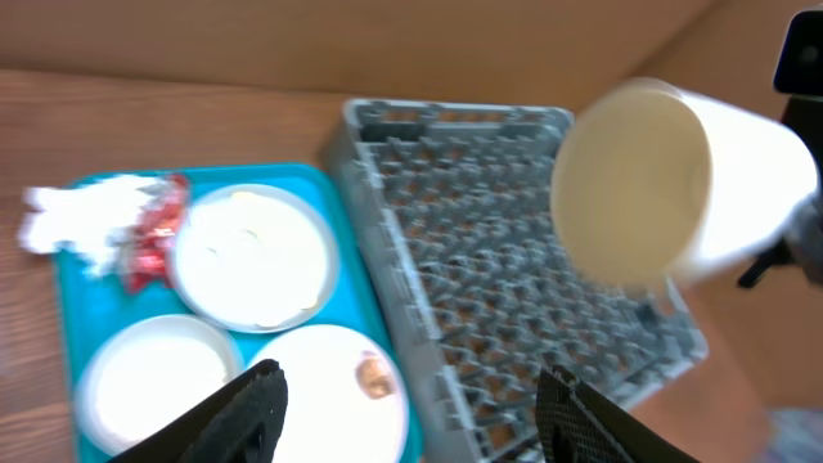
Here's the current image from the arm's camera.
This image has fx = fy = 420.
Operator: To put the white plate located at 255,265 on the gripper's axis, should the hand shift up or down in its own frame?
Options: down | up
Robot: down
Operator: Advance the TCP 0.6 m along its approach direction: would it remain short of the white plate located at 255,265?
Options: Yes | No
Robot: No
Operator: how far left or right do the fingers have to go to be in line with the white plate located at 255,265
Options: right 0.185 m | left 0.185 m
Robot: left 0.185 m
